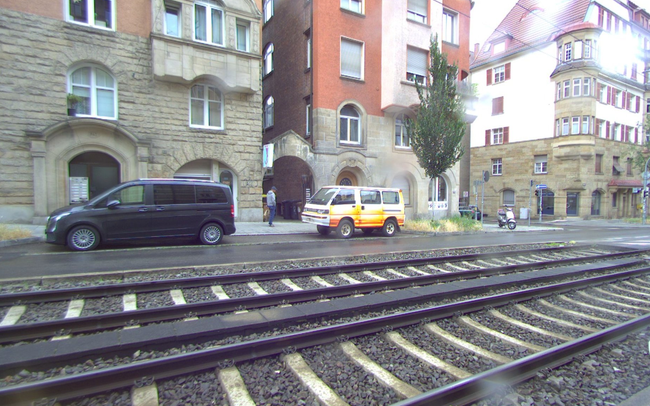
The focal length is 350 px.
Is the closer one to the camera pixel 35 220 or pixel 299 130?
pixel 35 220

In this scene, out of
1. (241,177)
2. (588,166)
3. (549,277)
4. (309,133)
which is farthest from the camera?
(588,166)

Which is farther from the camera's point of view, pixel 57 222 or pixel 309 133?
pixel 309 133

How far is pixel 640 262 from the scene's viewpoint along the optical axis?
9.35 metres

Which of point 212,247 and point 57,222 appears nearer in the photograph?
point 57,222

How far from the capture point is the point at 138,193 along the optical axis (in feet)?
32.2

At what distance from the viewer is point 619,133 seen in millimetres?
35675

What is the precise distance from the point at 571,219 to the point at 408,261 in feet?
94.5

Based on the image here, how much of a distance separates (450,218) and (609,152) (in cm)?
2915

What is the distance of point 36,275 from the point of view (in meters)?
12.2

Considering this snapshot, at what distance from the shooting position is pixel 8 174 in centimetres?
1186

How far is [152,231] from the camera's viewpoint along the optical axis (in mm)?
9807

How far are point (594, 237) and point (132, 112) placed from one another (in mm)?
19280

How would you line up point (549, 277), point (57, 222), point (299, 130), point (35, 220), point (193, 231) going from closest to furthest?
point (549, 277)
point (57, 222)
point (193, 231)
point (35, 220)
point (299, 130)

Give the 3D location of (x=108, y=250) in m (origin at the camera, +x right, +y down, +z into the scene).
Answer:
(-5.61, 1.17, 9.07)

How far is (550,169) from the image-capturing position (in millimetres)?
33229

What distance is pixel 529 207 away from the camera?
1380 inches

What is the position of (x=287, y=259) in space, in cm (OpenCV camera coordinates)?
(-83, 121, 770)

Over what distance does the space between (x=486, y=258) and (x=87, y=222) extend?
1075 centimetres

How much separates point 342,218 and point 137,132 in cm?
862

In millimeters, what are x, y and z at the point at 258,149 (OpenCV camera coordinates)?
(-3106, -2367, 16178)

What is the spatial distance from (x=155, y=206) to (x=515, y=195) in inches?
1427

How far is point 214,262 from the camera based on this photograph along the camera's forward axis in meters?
10.7
